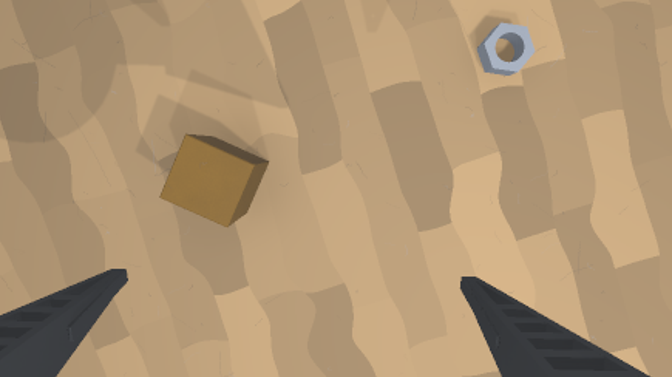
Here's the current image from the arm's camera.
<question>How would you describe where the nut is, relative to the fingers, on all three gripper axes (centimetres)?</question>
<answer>Measured from the fingertips in the gripper frame, the nut lies 12.1 cm to the right, 7.3 cm up and 14.5 cm forward.</answer>
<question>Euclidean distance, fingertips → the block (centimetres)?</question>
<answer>The gap between the jaw tips and the block is about 10.0 cm.</answer>
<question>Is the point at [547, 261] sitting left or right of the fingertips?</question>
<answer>With the gripper as reference, the point at [547, 261] sits to the right.</answer>
